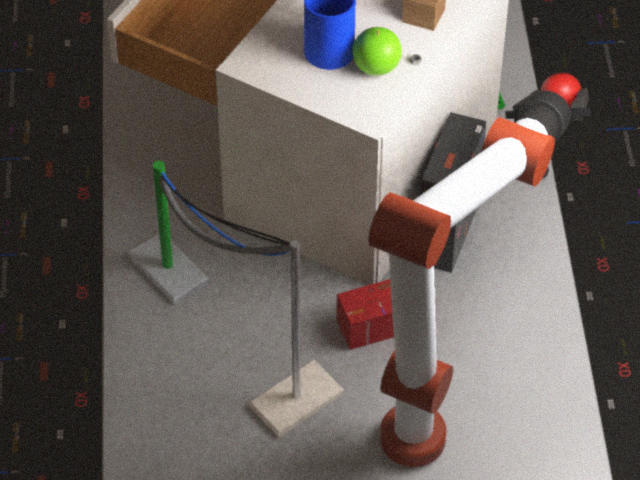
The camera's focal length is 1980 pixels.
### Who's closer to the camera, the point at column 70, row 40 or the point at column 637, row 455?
point at column 637, row 455

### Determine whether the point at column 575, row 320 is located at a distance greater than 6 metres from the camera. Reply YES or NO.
NO

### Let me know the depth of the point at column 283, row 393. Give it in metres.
3.1

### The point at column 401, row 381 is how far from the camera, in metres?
2.9

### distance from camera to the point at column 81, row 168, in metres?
4.3

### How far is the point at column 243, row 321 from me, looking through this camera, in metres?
3.2

